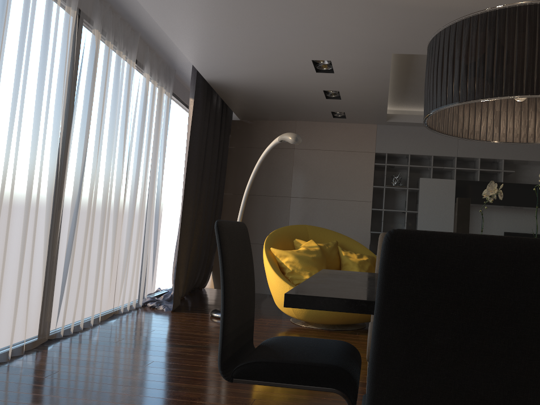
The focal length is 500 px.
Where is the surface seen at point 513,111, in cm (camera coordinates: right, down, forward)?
(87, -32, 168)

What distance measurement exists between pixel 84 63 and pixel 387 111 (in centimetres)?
411

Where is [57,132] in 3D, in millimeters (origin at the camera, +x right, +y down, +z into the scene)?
(-1451, -486, 3634)

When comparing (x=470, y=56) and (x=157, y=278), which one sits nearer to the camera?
(x=470, y=56)

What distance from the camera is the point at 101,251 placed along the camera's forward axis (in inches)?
175

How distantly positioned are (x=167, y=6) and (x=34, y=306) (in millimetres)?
2292

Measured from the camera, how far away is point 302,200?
7.06m

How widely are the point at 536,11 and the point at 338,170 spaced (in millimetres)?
5513

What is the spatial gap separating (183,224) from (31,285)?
7.19 feet

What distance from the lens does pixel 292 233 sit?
5549mm

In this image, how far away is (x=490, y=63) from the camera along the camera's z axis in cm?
154

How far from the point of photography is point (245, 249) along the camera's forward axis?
2083mm

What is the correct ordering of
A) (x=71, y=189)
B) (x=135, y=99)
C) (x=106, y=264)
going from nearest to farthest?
(x=71, y=189) → (x=106, y=264) → (x=135, y=99)

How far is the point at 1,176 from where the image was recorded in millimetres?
3121

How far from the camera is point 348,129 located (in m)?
6.98

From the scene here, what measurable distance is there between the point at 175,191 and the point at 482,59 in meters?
5.48

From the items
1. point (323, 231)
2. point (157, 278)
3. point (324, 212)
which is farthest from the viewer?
point (324, 212)

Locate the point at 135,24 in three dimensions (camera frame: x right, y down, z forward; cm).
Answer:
(-120, -161, 466)

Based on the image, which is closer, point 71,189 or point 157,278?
point 71,189

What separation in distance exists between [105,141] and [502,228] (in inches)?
210

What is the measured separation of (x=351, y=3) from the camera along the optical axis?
10.9 feet

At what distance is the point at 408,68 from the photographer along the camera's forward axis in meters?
5.03
